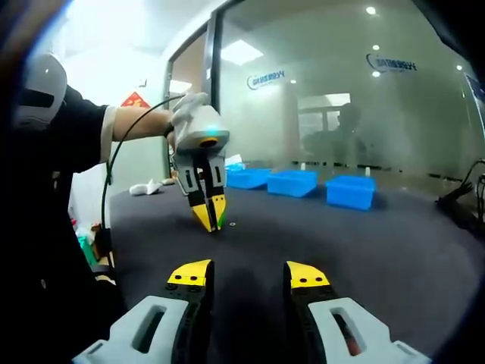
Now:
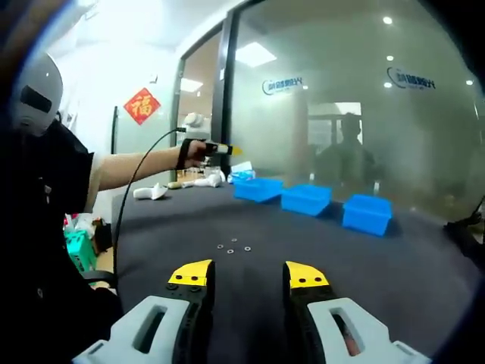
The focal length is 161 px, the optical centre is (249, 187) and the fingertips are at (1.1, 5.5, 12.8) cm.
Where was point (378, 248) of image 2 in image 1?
[365, 223]
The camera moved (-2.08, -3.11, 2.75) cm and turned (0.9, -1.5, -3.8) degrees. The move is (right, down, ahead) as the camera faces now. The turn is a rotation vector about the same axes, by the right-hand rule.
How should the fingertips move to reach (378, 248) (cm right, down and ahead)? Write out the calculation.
Same point in image 1: (365, 223)
Lens distortion: too large to triangulate
Depth by eye ≈ 20.7 cm
Right of the camera ≈ 23.6 cm
Down from the camera ≈ 11.2 cm
Offset = (right, down, depth) − fingertips = (23.6, 11.2, 20.7) − (1.1, 5.5, 12.8) = (22.5, 5.7, 7.9) cm
Is that point where the fingertips would close? no
